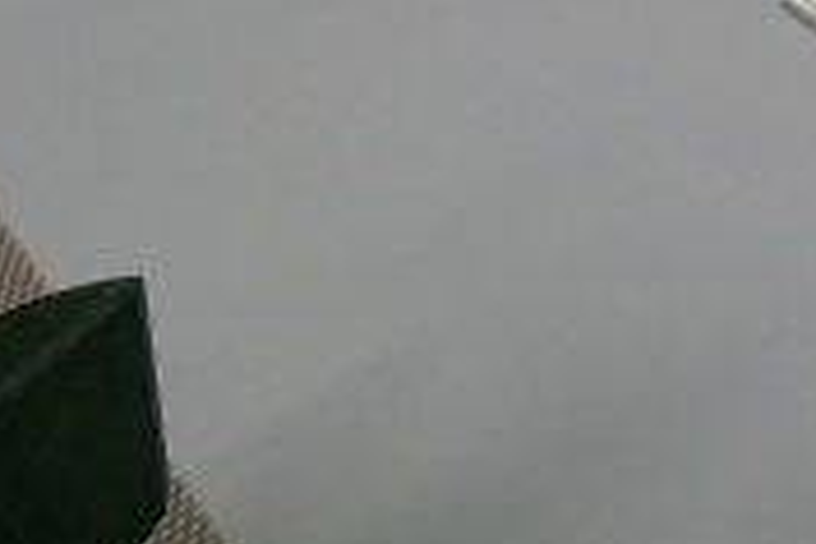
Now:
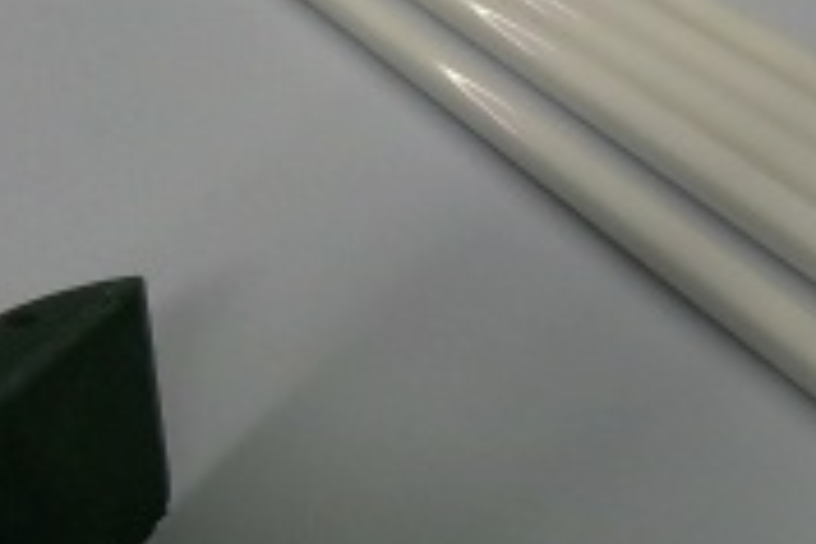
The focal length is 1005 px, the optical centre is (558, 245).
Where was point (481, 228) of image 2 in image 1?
out of view
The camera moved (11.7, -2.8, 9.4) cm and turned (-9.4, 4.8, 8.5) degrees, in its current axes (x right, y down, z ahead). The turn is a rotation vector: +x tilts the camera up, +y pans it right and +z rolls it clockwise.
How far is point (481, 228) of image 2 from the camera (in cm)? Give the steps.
Same point in image 1: out of view, so can't triangulate
Depth ≈ 11.9 cm
